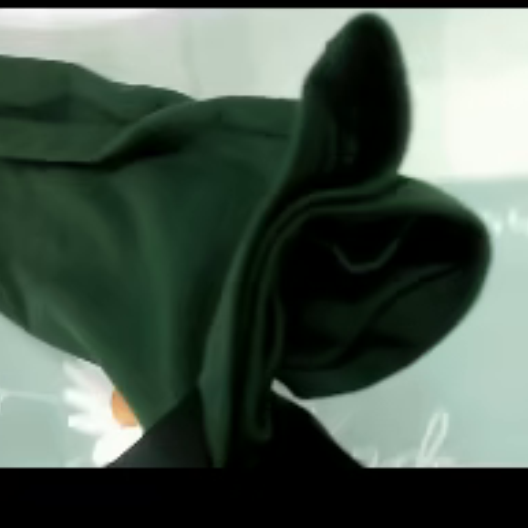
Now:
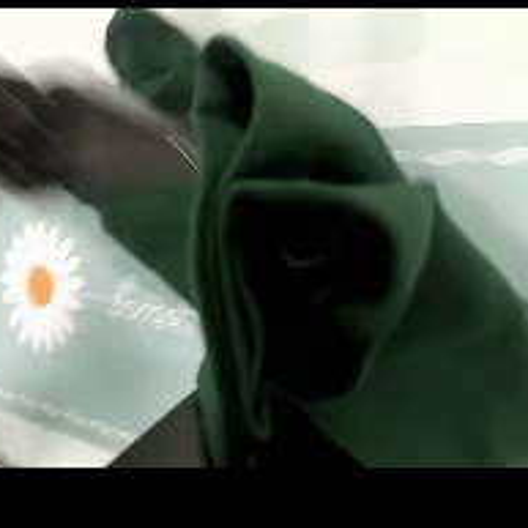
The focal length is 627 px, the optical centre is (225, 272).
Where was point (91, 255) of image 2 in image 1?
out of view
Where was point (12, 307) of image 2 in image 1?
out of view
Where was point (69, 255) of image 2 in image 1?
out of view
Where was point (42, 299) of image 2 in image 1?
out of view
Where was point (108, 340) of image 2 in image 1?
out of view
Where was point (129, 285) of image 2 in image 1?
out of view
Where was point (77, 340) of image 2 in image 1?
out of view
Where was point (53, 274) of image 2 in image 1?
out of view
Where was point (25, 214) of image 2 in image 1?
out of view
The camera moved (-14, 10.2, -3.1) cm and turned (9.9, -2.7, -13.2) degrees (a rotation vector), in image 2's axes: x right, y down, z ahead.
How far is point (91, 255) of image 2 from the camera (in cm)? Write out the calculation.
In image 1: out of view, so can't triangulate
Depth ≈ 55.3 cm
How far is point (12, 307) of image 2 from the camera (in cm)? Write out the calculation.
In image 1: out of view, so can't triangulate
Depth ≈ 62.9 cm
